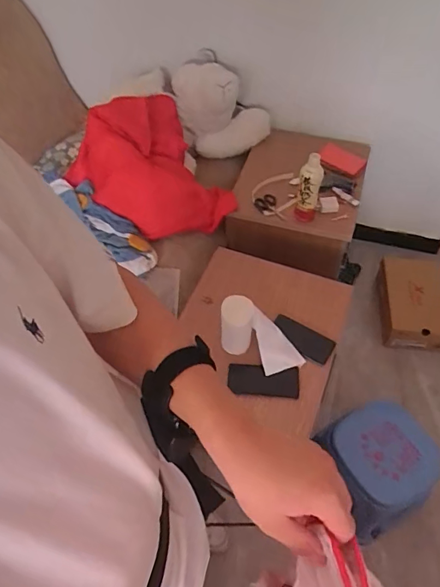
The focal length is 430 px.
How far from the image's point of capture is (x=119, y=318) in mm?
400

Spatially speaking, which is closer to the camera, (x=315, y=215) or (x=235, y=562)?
(x=235, y=562)

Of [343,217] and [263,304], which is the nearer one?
[263,304]

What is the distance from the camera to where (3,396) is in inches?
8.95

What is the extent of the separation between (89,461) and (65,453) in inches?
1.03

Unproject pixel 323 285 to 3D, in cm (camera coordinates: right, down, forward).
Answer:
(29.9, -2.3, 125.5)

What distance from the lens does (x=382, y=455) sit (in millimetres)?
1162

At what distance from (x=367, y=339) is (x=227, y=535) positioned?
0.956 metres

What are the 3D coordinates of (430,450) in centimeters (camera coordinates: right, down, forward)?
(56.9, 42.4, 117.4)

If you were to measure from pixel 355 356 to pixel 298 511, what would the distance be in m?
1.555

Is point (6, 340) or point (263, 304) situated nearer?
point (6, 340)

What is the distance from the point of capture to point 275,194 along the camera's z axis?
5.060 ft

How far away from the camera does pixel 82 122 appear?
188.5 cm

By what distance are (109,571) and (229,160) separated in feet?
5.316

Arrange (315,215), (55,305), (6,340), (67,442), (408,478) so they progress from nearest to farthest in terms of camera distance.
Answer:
(6,340) < (67,442) < (55,305) < (408,478) < (315,215)

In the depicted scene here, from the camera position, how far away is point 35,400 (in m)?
0.246

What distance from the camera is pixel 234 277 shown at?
1251mm

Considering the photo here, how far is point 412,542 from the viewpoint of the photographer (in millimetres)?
1372

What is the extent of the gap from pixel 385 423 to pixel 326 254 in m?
0.595

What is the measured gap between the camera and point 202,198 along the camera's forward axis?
1494 millimetres

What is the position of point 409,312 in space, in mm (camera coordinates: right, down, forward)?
(729, 73, 1673)

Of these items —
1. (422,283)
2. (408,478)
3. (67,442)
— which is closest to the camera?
(67,442)

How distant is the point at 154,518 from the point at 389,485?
95.6cm
